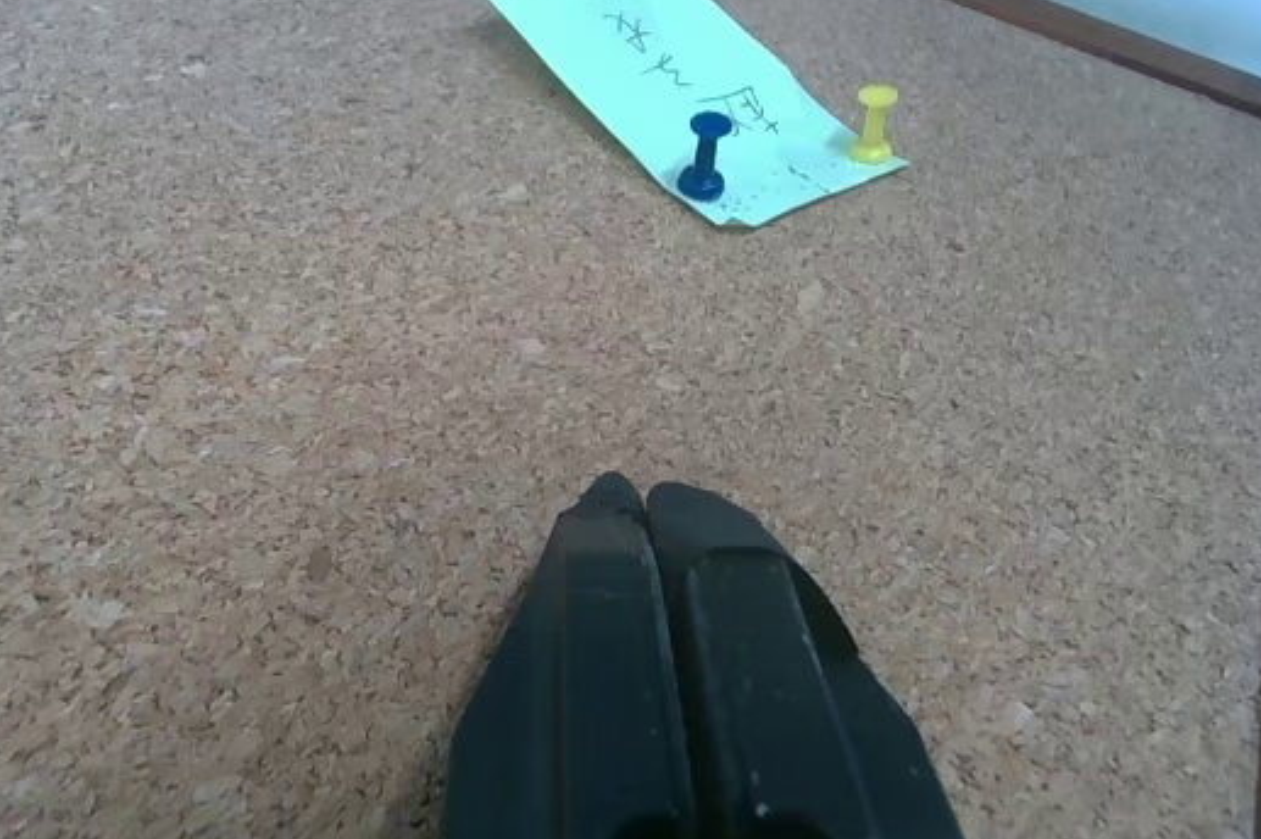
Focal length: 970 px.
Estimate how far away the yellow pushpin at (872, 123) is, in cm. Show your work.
Real size ≈ 1.4 cm
Opposite edges: (871, 162), (875, 84)
Size in pixels = sqrt((875 - 871)^2 + (162 - 84)^2) = 78 px
Distance = focal length * real size / size in pixels = 970 * 1.4 / 78 = 17.4 cm
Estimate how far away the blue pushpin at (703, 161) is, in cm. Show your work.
Real size ≈ 1.4 cm
Opposite edges: (698, 201), (710, 111)
Size in pixels = sqrt((710 - 698)^2 + (201 - 111)^2) = 91 px
Distance = focal length * real size / size in pixels = 970 * 1.4 / 91 = 14.9 cm
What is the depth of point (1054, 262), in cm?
16.4
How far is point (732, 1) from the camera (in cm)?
21.9
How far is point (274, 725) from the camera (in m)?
0.089
